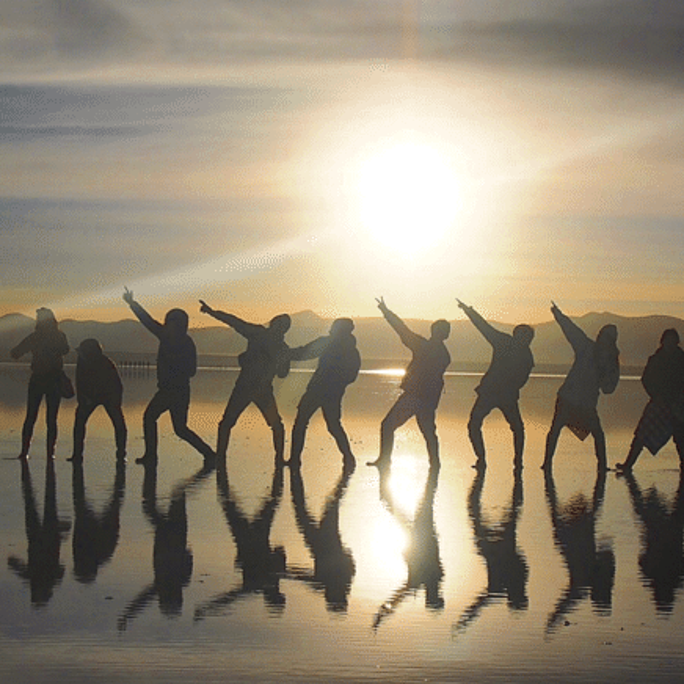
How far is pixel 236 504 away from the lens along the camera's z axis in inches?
652

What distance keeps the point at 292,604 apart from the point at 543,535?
4.41 meters

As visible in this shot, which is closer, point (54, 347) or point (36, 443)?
point (54, 347)

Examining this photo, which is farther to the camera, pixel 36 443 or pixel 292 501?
pixel 36 443

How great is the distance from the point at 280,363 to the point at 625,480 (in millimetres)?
5096

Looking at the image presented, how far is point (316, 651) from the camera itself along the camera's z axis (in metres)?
8.20

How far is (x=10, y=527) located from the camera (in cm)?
1401

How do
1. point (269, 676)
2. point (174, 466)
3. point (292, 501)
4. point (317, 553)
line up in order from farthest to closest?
point (174, 466)
point (292, 501)
point (317, 553)
point (269, 676)

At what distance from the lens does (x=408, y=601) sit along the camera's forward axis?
992cm

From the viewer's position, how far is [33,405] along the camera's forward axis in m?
23.1

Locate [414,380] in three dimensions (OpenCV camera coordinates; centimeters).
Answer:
(92, 49, 2127)

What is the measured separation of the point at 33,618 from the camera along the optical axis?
361 inches

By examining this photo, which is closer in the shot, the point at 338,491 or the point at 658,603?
the point at 658,603

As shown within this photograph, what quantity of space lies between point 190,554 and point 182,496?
522 centimetres

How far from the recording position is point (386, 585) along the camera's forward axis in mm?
10608

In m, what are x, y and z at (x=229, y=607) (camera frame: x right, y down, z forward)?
(-0.64, 1.51, 9.61)

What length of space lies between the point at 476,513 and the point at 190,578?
5.34 meters

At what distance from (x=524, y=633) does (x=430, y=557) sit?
11.3 ft

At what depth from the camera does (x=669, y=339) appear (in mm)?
22112

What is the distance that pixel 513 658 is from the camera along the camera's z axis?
316 inches

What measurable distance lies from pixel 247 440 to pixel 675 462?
831 centimetres

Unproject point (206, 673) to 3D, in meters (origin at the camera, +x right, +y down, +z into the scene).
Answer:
(-0.61, 1.49, 7.59)

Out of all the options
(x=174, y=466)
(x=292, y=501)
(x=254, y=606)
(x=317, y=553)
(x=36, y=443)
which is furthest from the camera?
(x=36, y=443)
